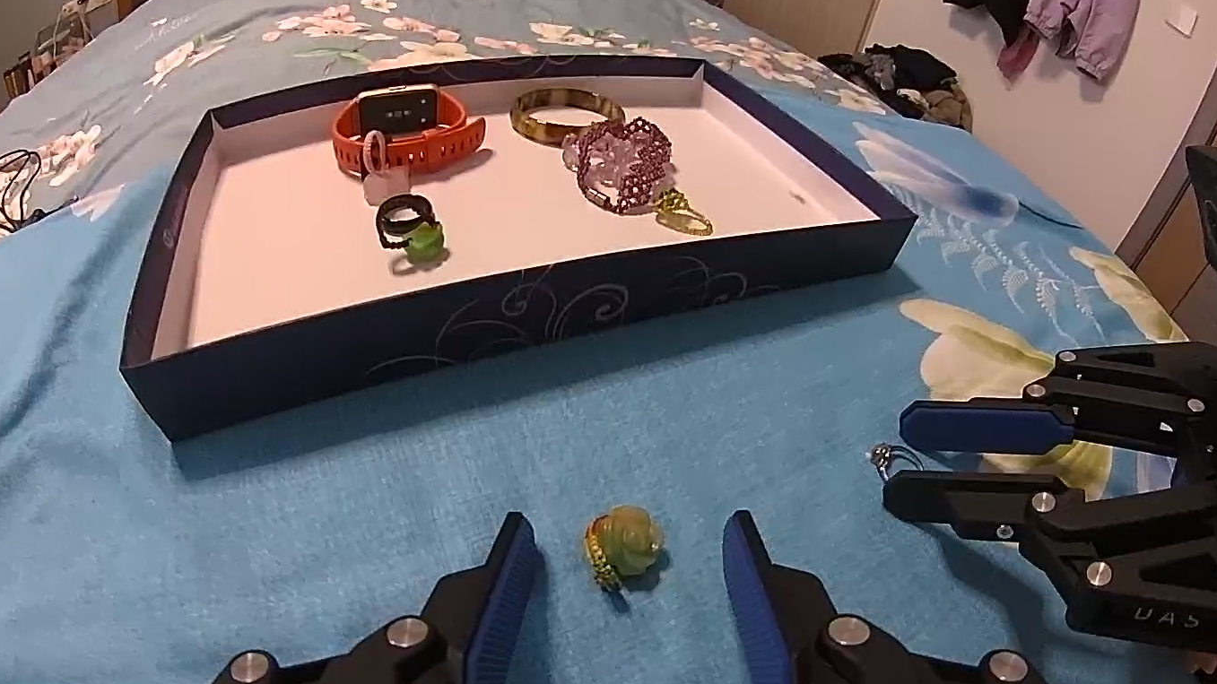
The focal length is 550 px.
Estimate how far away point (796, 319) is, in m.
0.20
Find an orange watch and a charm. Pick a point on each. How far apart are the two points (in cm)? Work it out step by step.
Orange watch: pixel (430, 135), depth ≈ 20.8 cm
Charm: pixel (620, 540), depth ≈ 12.4 cm
Offset in the image plane ≈ 16.5 cm
Depth offset = 20.8 - 12.4 = 8.4 cm
Straight-line distance = √(offset in the image plane² + depth offset²) = √(16.5² + 8.4²) = 18.5 cm
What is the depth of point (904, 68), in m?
1.34
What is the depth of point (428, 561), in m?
0.12
